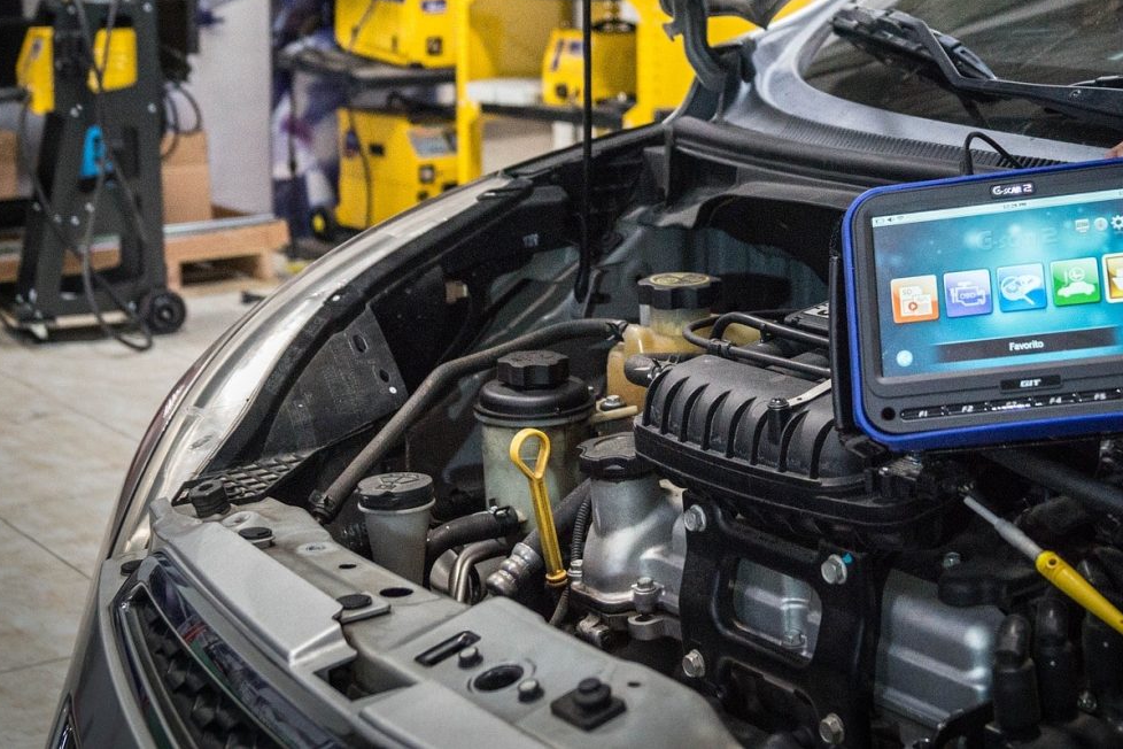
How far from the camera would you say pixel <975, 198> is? I need it in feet.
Roughly 6 feet.
Distance of pixel <1015, 403> from the lens? I need it in feet.
Roughly 5 feet.
If I'm looking through this camera, how far away is the diagnostic tablet seen at <1061, 301>? I need it in feet.
Roughly 5 feet.
distance camera the engine cover seen at <785, 456>
I need it in feet.
Roughly 6 feet.
